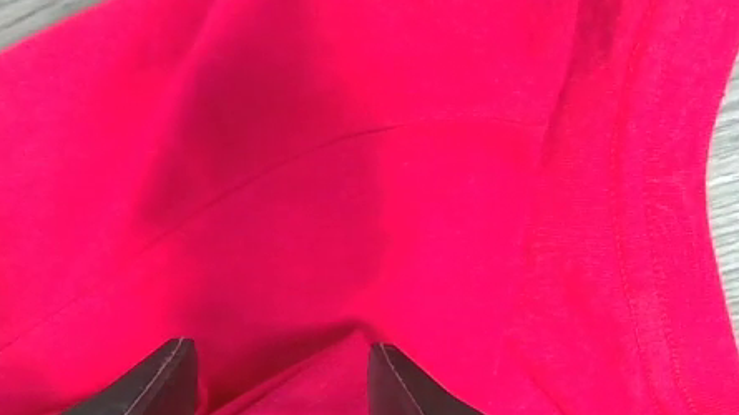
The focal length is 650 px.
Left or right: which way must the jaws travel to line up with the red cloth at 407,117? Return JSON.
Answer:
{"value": "right"}
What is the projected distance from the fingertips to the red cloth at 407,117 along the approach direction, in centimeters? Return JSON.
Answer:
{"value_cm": 4.4}
